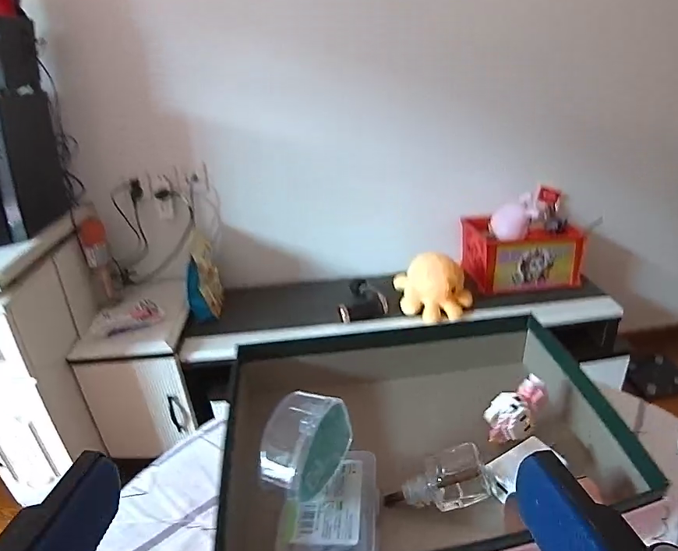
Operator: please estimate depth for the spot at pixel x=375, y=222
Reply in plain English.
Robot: Relative to the camera, the spot at pixel x=375, y=222 sits at a depth of 4.5 feet.
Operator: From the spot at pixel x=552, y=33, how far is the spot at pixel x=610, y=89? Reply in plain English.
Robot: The 3D distance between the spot at pixel x=552, y=33 and the spot at pixel x=610, y=89 comes to 0.9 feet.
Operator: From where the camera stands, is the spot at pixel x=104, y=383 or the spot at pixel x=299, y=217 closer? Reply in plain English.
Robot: For the spot at pixel x=104, y=383 versus the spot at pixel x=299, y=217, closer to the camera is the spot at pixel x=104, y=383.
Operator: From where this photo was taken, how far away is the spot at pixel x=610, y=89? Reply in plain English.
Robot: The camera is separated from the spot at pixel x=610, y=89 by 4.2 feet.
